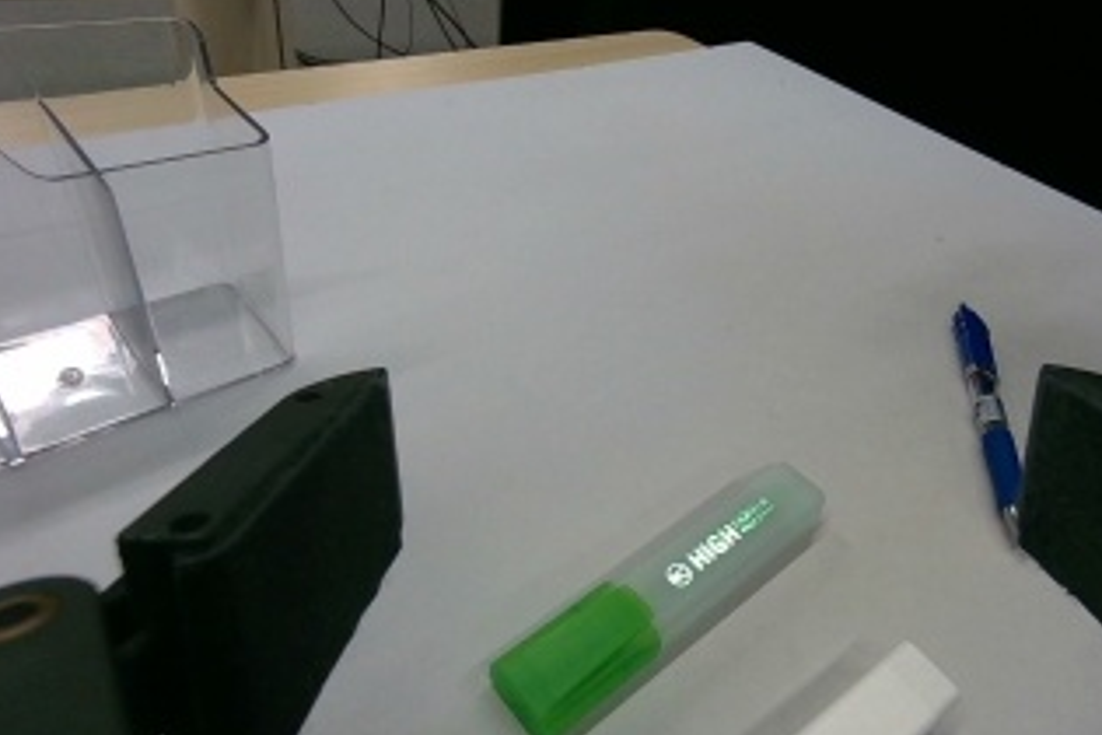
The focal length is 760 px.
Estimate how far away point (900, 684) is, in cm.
19.7
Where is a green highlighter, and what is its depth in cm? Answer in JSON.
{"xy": [662, 596], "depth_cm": 21.3}
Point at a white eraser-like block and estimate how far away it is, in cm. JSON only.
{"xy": [879, 719], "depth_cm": 18.9}
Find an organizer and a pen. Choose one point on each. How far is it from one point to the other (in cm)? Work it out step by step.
Organizer: pixel (103, 306), depth ≈ 21.3 cm
Pen: pixel (974, 337), depth ≈ 35.3 cm
Gap across the image ≈ 30.5 cm
Depth gap = 35.3 − 21.3 = 14.0 cm
Straight-line distance = √(gap across the image² + depth gap²) = √(30.5² + 14.0²) = 33.6 cm
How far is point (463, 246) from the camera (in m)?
0.349
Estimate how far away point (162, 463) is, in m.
0.231
